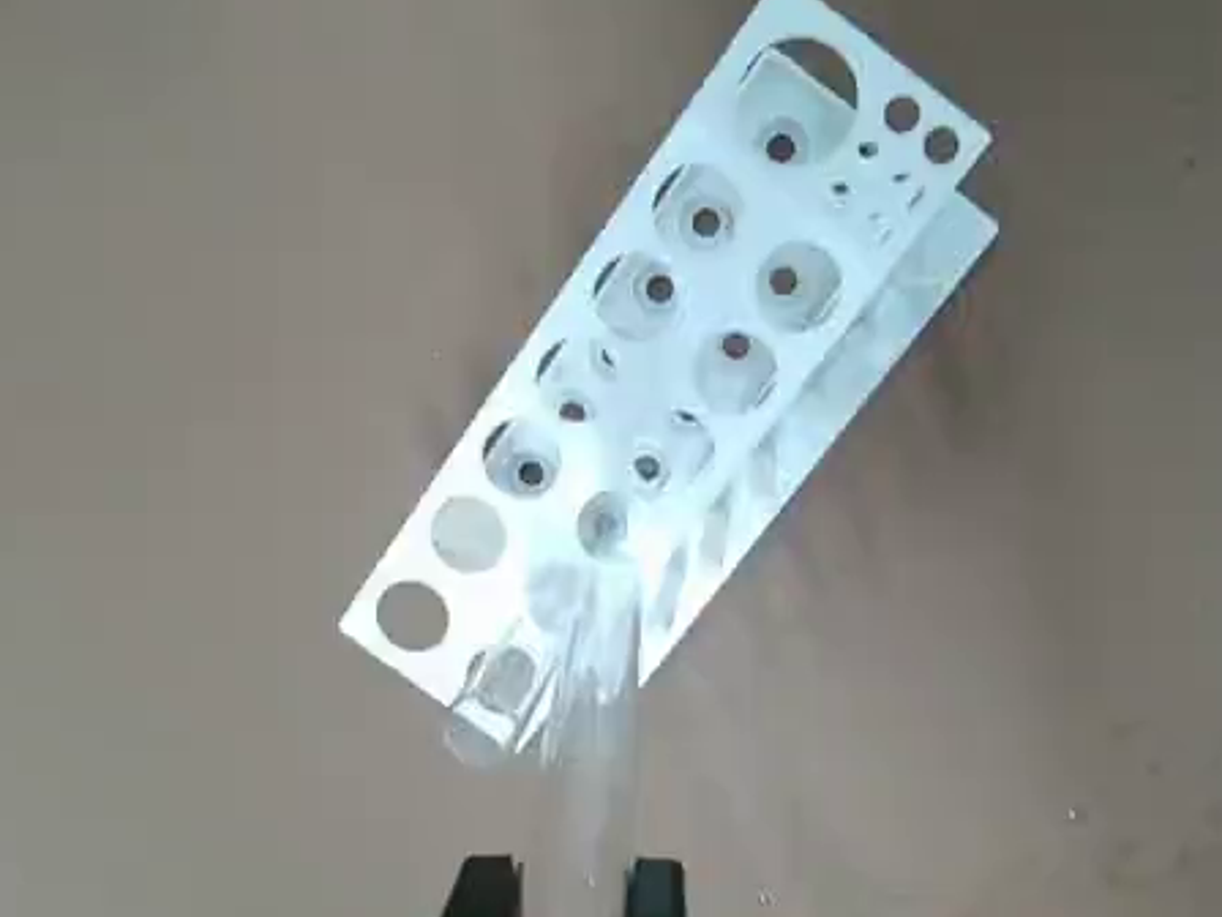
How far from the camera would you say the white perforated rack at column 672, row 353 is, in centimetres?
29.2 cm.
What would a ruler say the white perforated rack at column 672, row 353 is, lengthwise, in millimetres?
Maybe 222 mm.
